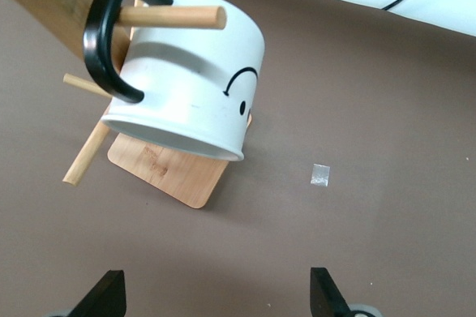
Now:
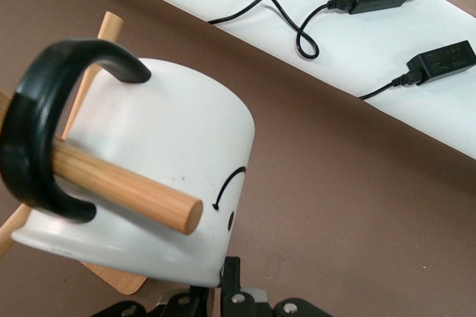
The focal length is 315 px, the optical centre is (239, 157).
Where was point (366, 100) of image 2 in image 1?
[390, 10]
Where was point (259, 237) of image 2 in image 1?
[302, 150]
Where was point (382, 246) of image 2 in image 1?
[421, 144]
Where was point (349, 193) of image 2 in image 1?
[383, 100]
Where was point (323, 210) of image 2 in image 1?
[359, 119]
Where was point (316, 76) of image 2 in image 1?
out of view
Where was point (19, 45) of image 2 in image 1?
hidden
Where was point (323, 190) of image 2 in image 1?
[357, 100]
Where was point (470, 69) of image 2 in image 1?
out of view
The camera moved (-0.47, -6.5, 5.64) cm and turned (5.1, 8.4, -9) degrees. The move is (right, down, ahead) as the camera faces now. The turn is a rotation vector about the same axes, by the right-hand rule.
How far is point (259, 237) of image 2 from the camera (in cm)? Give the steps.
In image 1: (302, 150)
Lens distortion: small
With the camera's turn undone = (302, 150) rotated by (-5.1, -8.4, 9) degrees = (253, 184)
Disparity in y = 184 − 237 = -53 px
Pixels from centre = 184 − 157 = 27 px
Depth = (focal length × move down − pixels from centre × move ahead) / disparity = (315 × (-6.5) − 27 × 5.64) / (-53) = (-2047.5 − 152.28) / (-53) = -2199.78 / (-53) = 41.5 cm
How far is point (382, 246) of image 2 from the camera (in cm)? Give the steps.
In image 1: (421, 144)
Lens distortion: small
With the camera's turn undone = (421, 144) rotated by (-5.1, -8.4, 9) degrees = (362, 195)
Disparity in y = 195 − 246 = -51 px
Pixels from centre = 195 − 157 = 38 px
Depth = (focal length × move down − pixels from centre × move ahead) / disparity = (315 × (-6.5) − 38 × 5.64) / (-51) = (-2047.5 − 214.32) / (-51) = -2261.82 / (-51) = 44.3 cm
